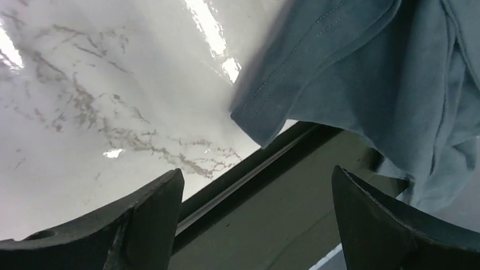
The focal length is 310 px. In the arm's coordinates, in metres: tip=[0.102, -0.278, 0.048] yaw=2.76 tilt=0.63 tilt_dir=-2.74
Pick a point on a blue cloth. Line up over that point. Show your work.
Blue cloth: pixel (390, 48)
Spot straight below the gripper: (223, 142)
Gap right in the image ≈ 0.093 m
Gap up in the image ≈ 0.050 m
Image right, in the arm's axes = (cos(yaw), sin(yaw)) = (cos(2.76), sin(2.76)) = (-0.928, 0.372)
Image up, in the arm's axes = (-sin(yaw), cos(yaw)) = (-0.372, -0.928)
Move = gap right · image right + gap up · image up = 0.093 · (-0.928, 0.372) + 0.050 · (-0.372, -0.928) = (-0.105, -0.012) m
New position = tip + move = (0.102, -0.278) + (-0.105, -0.012) = (-0.003, -0.290) m
Length of the move = √((-0.105)² + (-0.012)²) = 0.106 m
Lined up before the move (within 0.02 m)? 0.106 ≥ 0.02, so no
